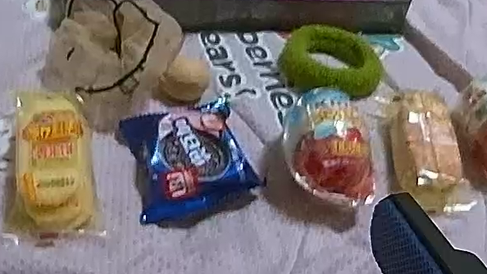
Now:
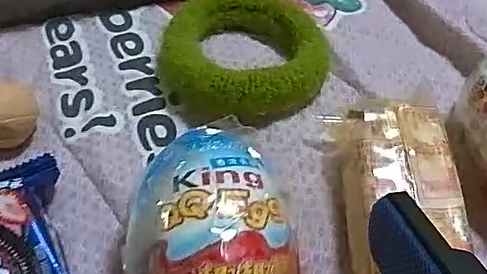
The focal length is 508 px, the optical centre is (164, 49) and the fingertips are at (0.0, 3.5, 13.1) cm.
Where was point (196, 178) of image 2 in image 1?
[327, 102]
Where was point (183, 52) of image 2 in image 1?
[299, 55]
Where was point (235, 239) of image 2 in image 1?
[347, 130]
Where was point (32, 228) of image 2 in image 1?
[225, 133]
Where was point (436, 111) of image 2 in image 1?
[444, 101]
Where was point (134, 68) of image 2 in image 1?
[262, 66]
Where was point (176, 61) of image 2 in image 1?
[296, 60]
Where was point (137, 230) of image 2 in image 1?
[292, 130]
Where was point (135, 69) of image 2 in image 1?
[264, 66]
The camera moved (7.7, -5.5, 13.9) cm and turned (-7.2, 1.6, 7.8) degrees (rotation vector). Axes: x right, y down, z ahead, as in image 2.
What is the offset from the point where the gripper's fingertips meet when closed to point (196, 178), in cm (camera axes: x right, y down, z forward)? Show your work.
In image 1: (327, 102)
Lens distortion: small
Without the rotation = (327, 102) rotated by (7.2, -1.6, -7.8) degrees = (312, 17)
Disparity in y = 17 - 178 = -161 px
Pixels from centre = 17 - 49 = -32 px
Depth = (focal length * move down - pixels from centre * move ahead) / disparity = (508 * (-5.5) - (-32) * 13.9) / (-161) = (-2794 - (-444.8)) / (-161) = -2349.2 / (-161) = 14.6 cm
Right of the camera = (x - centre x) * depth / focal length = (196 - 164) * 14.6 / 508 = 0.9 cm
Down from the camera = (y - centre y) * depth / focal length = (178 - 49) * 14.6 / 508 = 3.7 cm
Offset = (right, down, depth) - fingertips = (0.9, 3.7, 14.6) - (0.0, 3.5, 13.1) = (0.9, 0.2, 1.5) cm
Between the fingers? maybe
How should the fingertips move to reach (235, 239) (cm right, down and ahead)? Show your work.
In image 1: (347, 130)
Lens distortion: large, but it mostly cancels out here
Without the rotation = (347, 130) rotated by (7.2, -1.6, -7.8) degrees = (334, 41)
Disparity in y = 41 - 239 = -198 px
Pixels from centre = 41 - 49 = -8 px
Depth = (focal length * move down - pixels from centre * move ahead) / disparity = (508 * (-5.5) - (-8) * 13.9) / (-198) = (-2794 - (-111.2)) / (-198) = -2682.8 / (-198) = 13.5 cm
Right of the camera: about 2.0 cm
Down from the camera: about 5.3 cm
Offset = (right, down, depth) - fingertips = (2.0, 5.3, 13.5) - (0.0, 3.5, 13.1) = (2.0, 1.8, 0.4) cm
Between the fingers? no
